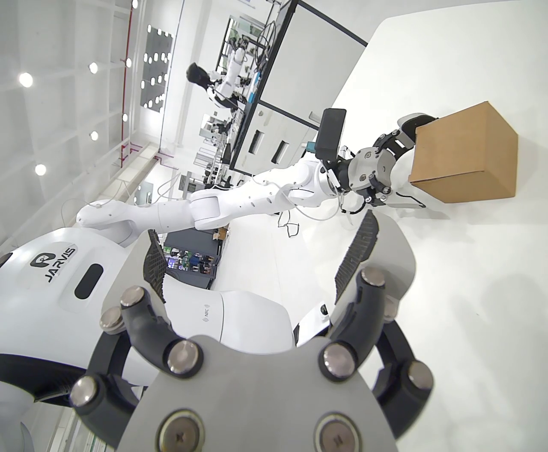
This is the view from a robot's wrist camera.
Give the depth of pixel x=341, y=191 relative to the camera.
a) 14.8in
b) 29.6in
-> a)
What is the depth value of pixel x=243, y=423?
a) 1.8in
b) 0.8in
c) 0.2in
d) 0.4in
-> a)
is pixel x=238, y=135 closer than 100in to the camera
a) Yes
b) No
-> a)
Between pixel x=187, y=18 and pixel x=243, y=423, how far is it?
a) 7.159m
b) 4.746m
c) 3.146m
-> a)
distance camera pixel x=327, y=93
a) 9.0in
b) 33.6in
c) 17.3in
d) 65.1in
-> b)
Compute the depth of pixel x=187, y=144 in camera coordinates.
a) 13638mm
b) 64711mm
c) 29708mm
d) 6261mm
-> d)
